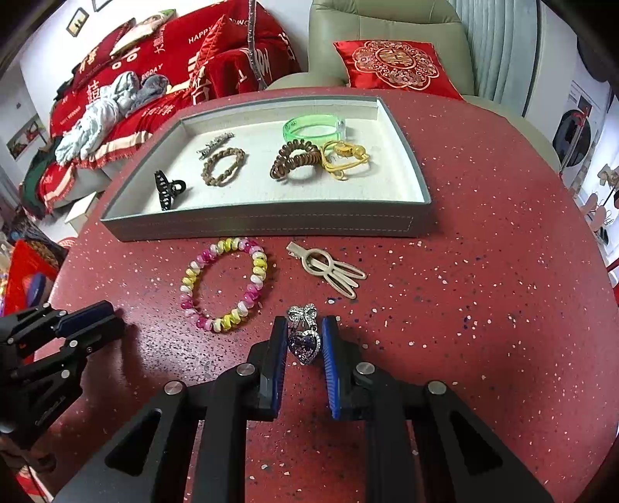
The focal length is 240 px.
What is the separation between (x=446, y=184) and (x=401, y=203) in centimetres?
10.8

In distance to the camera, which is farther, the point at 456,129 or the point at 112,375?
the point at 456,129

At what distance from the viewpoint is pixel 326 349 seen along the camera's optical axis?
0.093 m

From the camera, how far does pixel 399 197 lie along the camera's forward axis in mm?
185

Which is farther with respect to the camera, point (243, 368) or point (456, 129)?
point (456, 129)

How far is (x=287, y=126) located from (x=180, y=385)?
271 millimetres

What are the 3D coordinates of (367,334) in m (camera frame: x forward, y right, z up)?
(0.134, 0.038, -0.041)

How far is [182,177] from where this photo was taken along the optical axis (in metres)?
0.238

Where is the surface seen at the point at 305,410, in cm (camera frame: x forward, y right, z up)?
(11.4, 0.2, -8.1)

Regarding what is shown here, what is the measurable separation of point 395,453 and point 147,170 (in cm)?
33.1

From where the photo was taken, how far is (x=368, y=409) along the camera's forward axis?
0.061 m

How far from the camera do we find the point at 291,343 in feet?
0.394

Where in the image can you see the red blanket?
[201,43]

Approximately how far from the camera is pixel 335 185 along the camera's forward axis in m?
0.198

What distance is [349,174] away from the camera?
0.204 m

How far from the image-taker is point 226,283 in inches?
6.35

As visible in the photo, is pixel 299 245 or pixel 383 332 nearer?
pixel 383 332

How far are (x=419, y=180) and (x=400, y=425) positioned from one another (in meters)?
0.158
